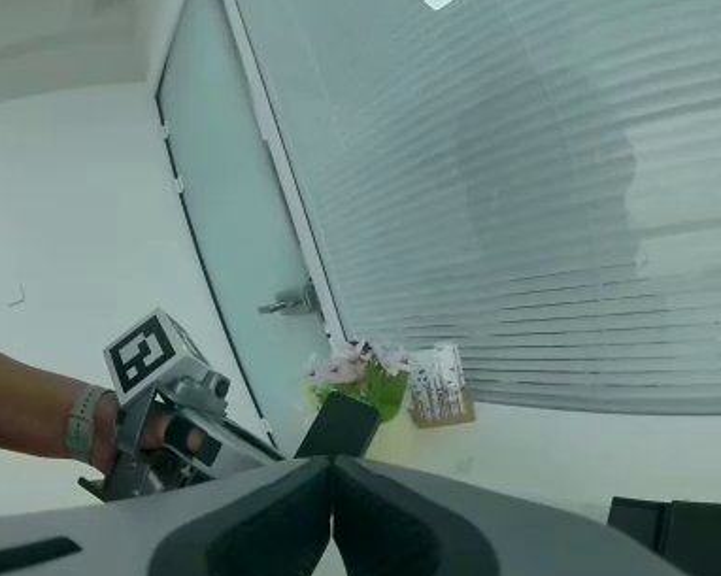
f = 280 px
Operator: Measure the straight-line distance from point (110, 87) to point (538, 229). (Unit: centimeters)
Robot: 205.5
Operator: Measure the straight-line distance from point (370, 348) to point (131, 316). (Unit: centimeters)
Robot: 129.3
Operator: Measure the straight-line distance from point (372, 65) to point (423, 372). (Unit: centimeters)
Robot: 57.1
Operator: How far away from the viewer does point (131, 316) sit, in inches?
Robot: 43.4
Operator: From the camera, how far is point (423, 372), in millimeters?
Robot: 490
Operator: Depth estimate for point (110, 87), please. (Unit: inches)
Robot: 42.2
